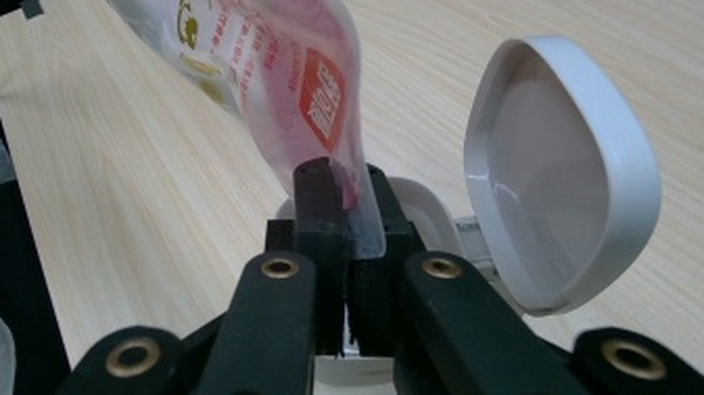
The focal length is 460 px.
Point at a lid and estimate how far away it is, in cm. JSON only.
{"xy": [562, 172], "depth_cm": 12.5}
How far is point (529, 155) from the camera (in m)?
0.143
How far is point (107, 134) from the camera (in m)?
0.387
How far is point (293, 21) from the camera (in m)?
0.107
